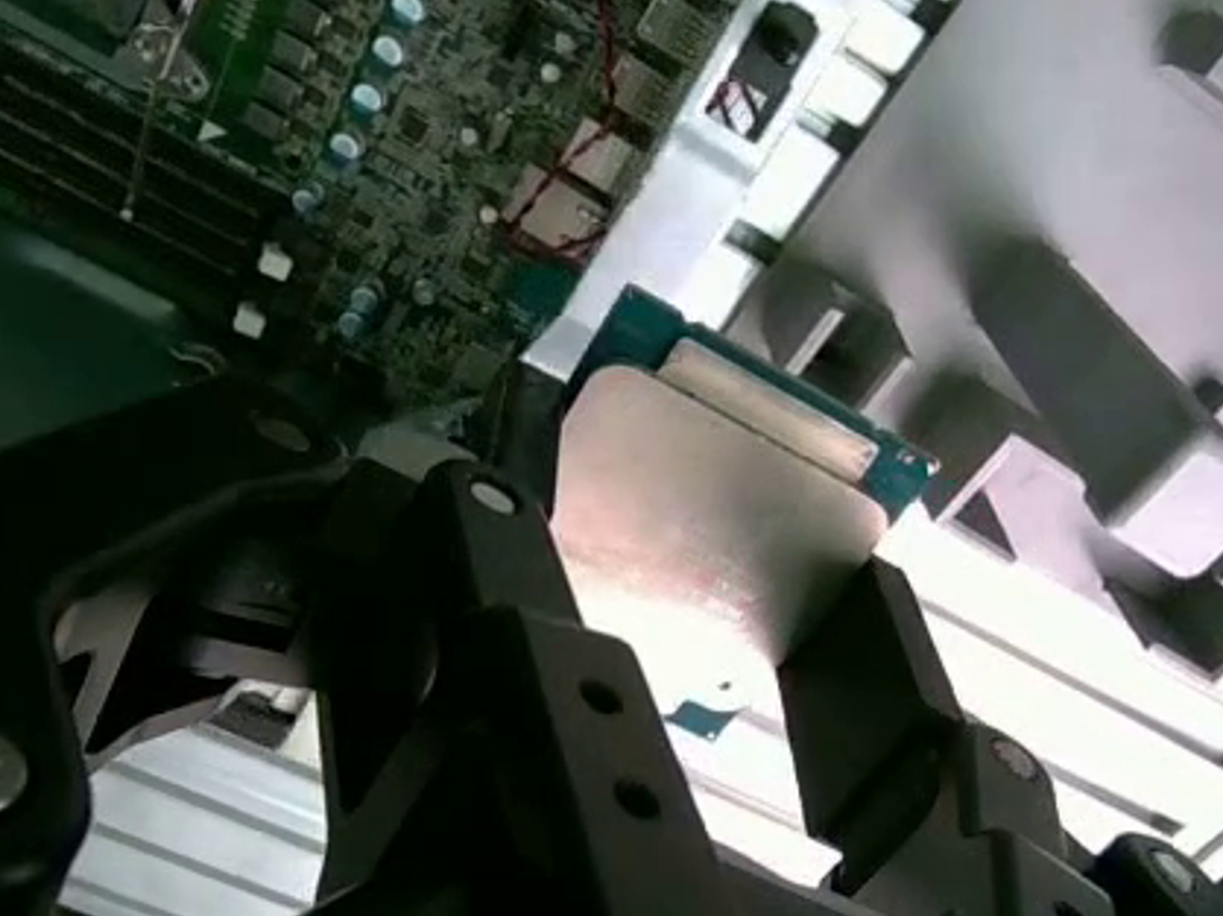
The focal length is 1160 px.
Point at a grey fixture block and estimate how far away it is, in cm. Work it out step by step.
Pixel: (1174, 487)
Opposite edges: (1063, 451), (1160, 361)
Size in pixels = sqrt((1160 - 1063)^2 + (451 - 361)^2) = 132 px
True size ≈ 3.0 cm
Depth = focal length * true size / size in pixels = 1160 * 3.0 / 132 = 26.4 cm
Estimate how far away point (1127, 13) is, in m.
0.318
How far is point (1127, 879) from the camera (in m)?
0.109
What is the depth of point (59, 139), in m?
0.327
